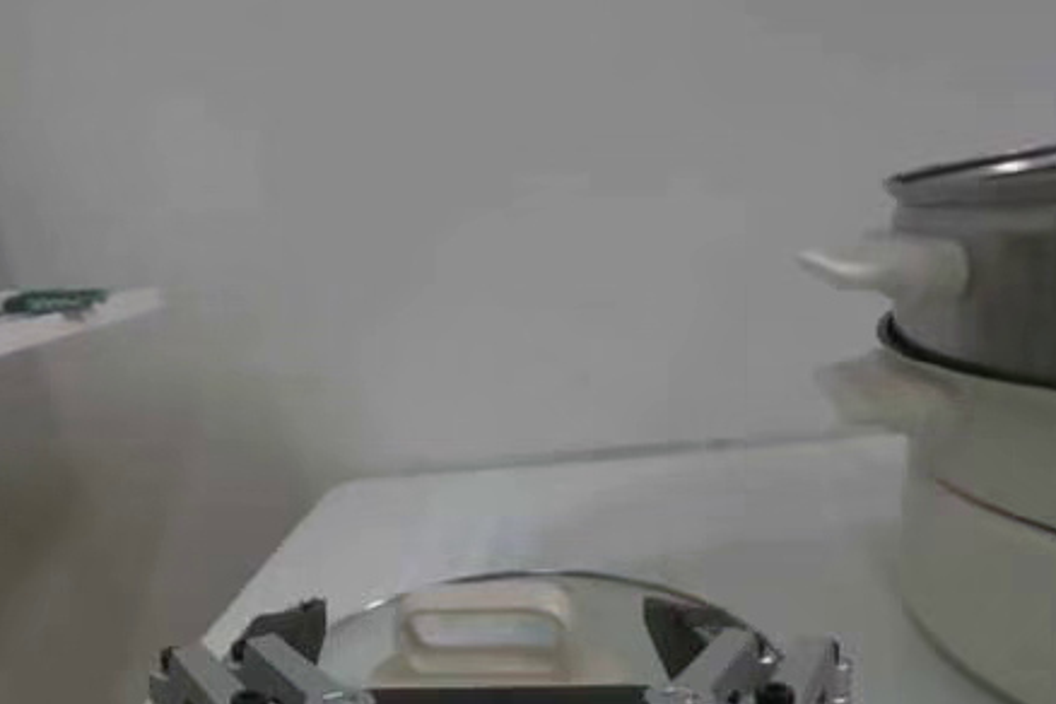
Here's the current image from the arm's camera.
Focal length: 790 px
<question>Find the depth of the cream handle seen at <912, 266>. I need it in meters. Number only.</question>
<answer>0.309</answer>
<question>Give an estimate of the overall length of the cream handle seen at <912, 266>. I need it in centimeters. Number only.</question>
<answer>7.1</answer>
